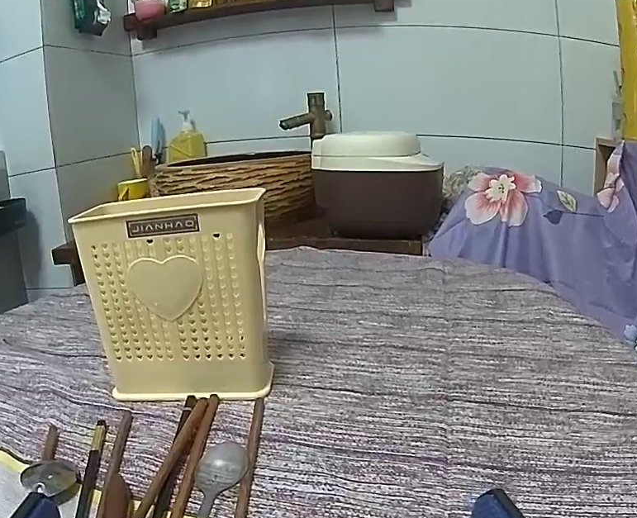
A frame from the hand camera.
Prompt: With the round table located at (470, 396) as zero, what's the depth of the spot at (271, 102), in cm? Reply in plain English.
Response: Along the optical axis, the spot at (271, 102) lies beyond the round table located at (470, 396) by 97.4cm.

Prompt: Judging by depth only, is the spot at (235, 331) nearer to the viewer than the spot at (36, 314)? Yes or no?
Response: Yes

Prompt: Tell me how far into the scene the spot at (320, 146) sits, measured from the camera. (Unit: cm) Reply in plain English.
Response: From the lens, the spot at (320, 146) is about 90.4cm away.

